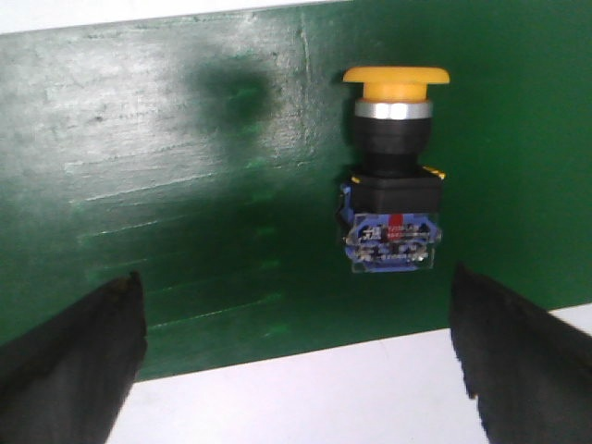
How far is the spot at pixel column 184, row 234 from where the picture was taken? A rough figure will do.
0.20 m.
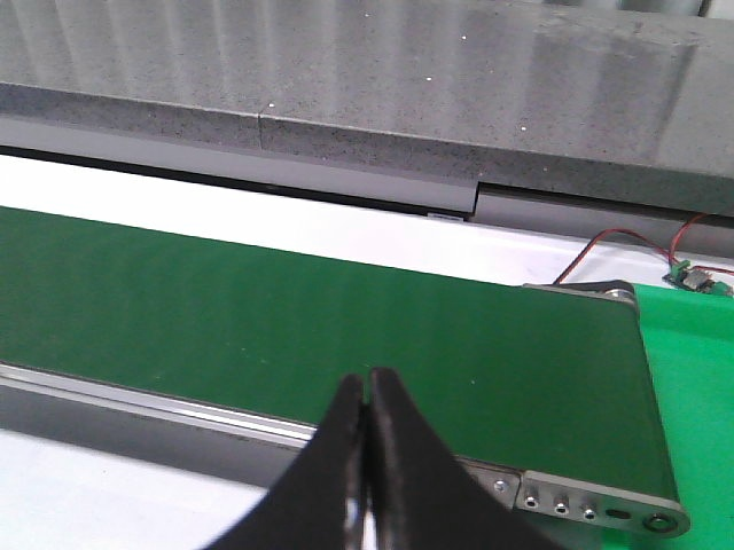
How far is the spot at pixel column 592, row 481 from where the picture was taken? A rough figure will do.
0.29 m.
